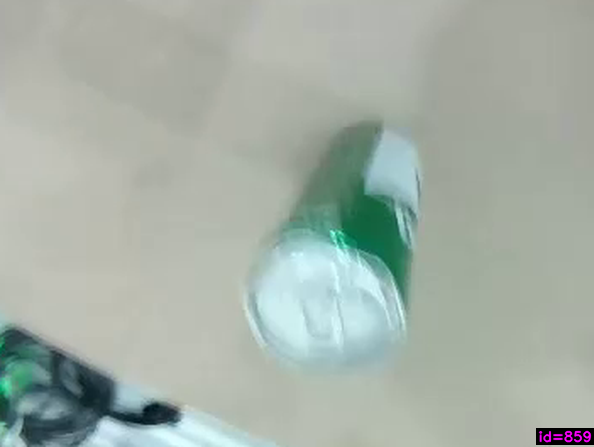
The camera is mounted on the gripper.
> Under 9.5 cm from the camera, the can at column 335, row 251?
no
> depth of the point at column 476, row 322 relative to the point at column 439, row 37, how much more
6.2 cm
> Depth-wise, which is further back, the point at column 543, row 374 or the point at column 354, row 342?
the point at column 543, row 374
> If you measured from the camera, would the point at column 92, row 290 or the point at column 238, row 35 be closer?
the point at column 238, row 35
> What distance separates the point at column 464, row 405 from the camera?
36.4 cm
